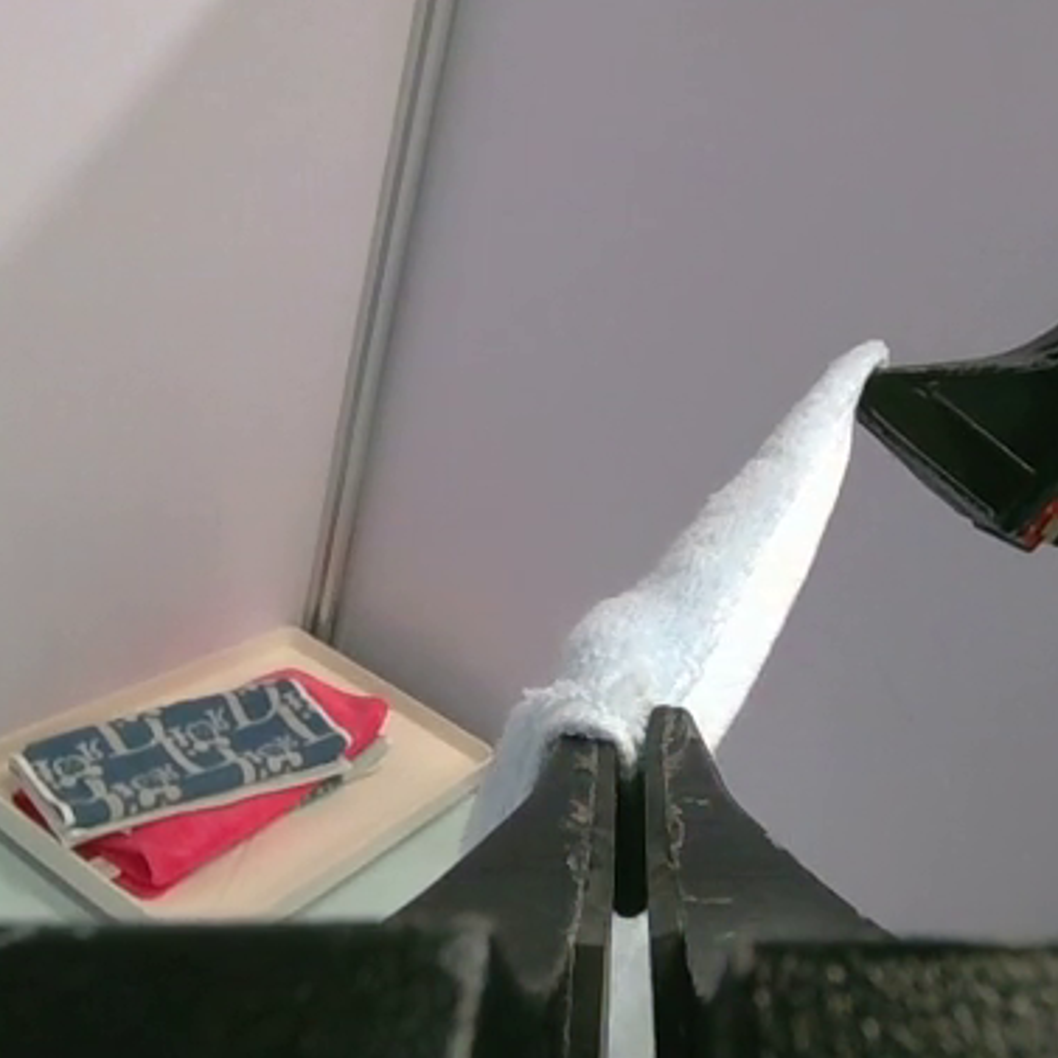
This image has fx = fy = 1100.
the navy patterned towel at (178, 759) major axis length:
0.254 m
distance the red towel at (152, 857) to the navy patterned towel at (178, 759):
0.102 m
